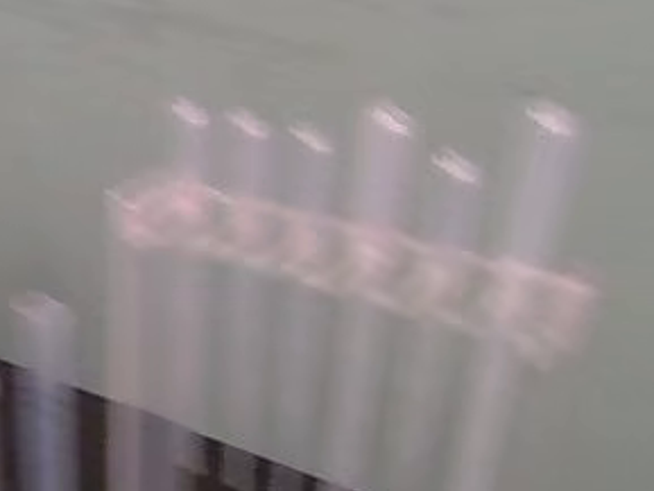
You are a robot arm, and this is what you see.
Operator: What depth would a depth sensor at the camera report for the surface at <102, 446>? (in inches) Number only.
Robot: 18.6
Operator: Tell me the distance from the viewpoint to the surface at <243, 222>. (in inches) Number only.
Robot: 12.4
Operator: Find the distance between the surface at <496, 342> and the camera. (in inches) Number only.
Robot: 11.2
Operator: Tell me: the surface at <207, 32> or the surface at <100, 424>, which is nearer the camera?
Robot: surface at <100, 424>
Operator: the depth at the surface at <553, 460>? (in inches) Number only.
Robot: 28.0
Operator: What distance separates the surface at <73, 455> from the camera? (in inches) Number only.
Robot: 18.2
